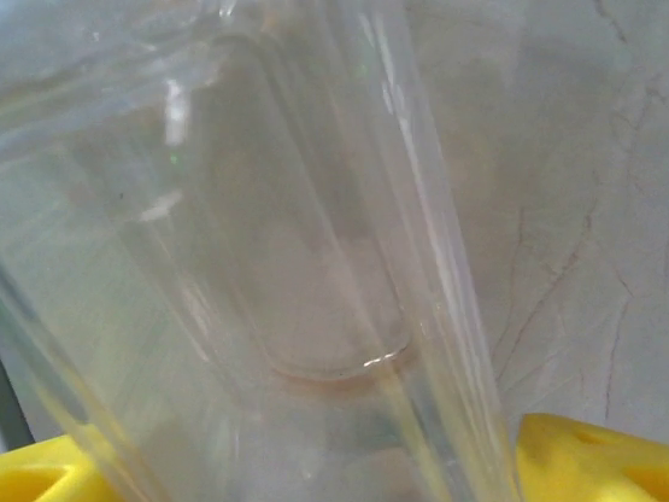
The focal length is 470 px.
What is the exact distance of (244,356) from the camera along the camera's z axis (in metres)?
0.12

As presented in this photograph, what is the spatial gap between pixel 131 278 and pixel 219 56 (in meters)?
0.06

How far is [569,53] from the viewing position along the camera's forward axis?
0.09 metres

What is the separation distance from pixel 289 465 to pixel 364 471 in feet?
0.07

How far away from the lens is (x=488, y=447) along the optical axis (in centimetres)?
13.7

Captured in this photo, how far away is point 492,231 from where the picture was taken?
10.5cm

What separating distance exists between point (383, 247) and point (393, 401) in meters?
0.05

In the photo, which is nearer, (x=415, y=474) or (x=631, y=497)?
(x=631, y=497)

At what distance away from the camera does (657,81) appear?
0.295ft

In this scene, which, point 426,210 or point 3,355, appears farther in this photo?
point 3,355

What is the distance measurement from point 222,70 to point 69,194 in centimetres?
4.4

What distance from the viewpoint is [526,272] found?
110mm

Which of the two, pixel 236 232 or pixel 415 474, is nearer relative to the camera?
pixel 236 232

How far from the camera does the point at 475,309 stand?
11.4 cm

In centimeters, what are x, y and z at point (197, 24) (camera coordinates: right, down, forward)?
(-2.5, -4.1, 8.5)

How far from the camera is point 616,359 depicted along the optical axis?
4.79 inches

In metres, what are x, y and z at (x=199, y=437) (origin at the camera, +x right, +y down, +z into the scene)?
(-0.039, 0.054, 0.135)

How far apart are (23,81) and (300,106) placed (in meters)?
0.05

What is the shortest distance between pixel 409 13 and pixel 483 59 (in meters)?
0.02

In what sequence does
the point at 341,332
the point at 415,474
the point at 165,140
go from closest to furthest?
the point at 165,140
the point at 341,332
the point at 415,474

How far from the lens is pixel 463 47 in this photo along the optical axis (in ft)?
0.29

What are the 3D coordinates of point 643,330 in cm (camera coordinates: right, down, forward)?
(7.8, 2.0, 11.7)

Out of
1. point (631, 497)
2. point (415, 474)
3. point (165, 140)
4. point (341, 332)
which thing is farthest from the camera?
point (415, 474)
